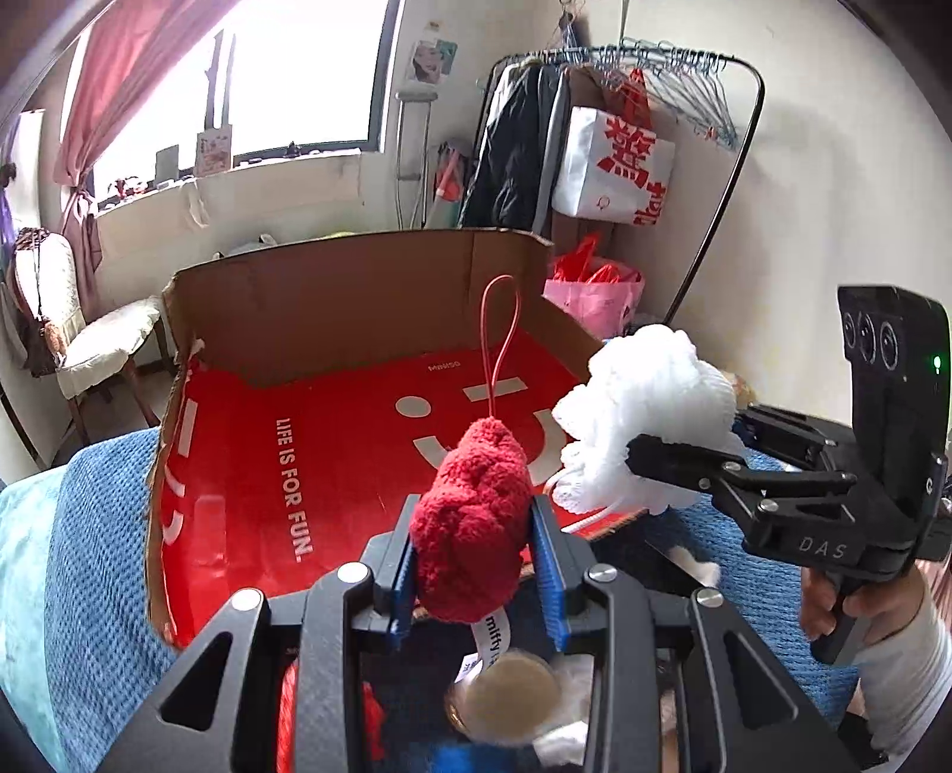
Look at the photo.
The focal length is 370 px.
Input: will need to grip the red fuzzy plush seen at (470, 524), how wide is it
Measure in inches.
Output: Approx. 1.3in
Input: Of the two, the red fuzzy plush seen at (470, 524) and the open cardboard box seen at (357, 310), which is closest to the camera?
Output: The red fuzzy plush
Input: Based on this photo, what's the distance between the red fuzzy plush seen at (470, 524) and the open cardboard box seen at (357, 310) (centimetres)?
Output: Approx. 26.4cm
